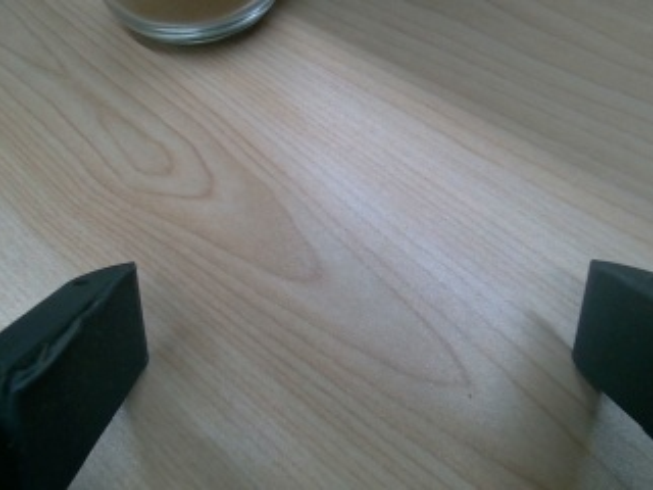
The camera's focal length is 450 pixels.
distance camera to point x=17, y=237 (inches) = 5
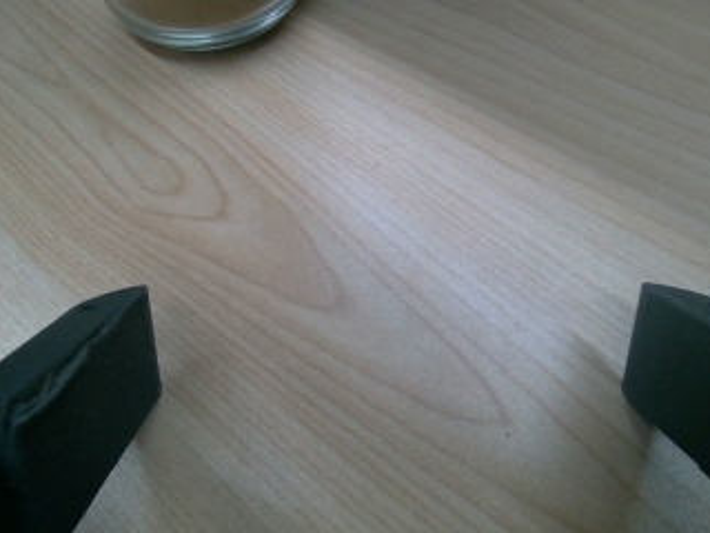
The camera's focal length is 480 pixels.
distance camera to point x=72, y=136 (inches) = 6
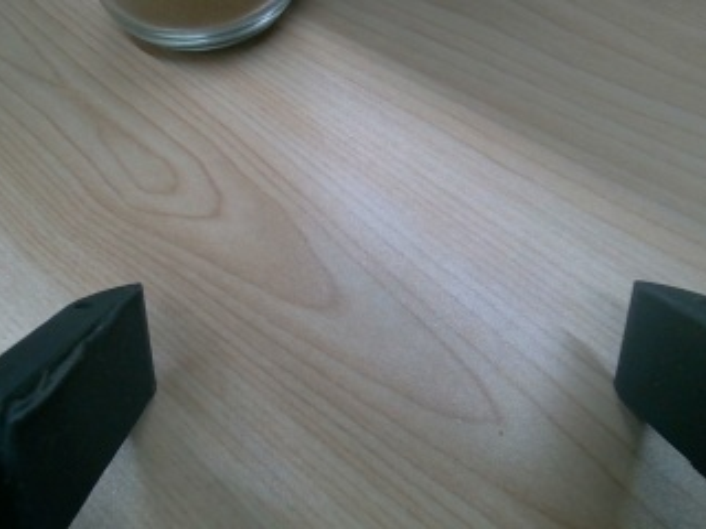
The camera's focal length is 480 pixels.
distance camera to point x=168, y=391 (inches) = 5
